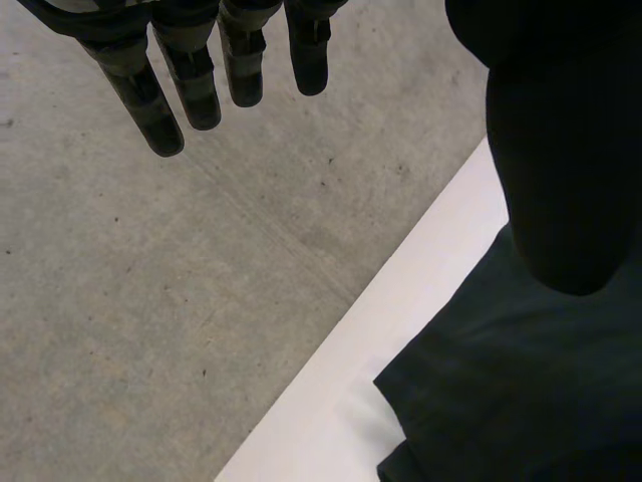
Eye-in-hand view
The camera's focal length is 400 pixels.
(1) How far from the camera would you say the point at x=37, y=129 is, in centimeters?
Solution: around 49.1 cm
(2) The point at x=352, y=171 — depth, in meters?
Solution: around 0.610 m
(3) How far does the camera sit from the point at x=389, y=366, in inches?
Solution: around 13.1 in
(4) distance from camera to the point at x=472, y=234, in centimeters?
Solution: around 41.9 cm
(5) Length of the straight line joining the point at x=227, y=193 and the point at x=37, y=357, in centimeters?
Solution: around 30.4 cm
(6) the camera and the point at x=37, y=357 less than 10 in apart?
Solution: no
